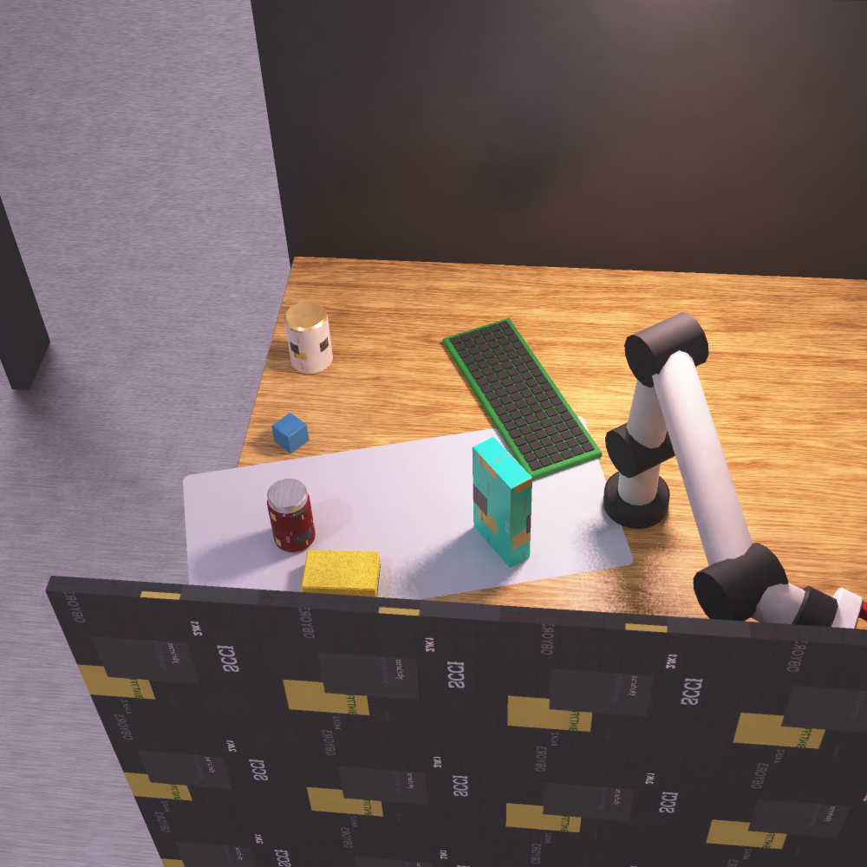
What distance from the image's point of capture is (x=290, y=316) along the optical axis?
2224 mm

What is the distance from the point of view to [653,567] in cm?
197.6

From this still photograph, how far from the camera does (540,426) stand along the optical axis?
215.7 cm

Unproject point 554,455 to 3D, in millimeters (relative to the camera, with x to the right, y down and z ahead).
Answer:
(196, 36, 2112)

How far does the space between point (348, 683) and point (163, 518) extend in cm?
148.9

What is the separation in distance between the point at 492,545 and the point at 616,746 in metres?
0.551

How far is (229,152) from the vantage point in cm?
378.3

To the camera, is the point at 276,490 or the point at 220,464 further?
the point at 220,464

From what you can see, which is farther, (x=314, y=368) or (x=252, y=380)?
(x=252, y=380)

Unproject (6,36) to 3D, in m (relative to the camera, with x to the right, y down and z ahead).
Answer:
(-1.397, -1.298, 4.262)

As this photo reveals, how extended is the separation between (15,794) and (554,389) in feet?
4.106

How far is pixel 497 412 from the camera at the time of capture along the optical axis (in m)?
2.182

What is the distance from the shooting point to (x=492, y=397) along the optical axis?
7.237ft

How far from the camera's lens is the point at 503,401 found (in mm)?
2198

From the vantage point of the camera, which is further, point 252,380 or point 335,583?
point 252,380

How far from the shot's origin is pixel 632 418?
6.185 ft

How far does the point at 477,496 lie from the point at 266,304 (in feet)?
4.930
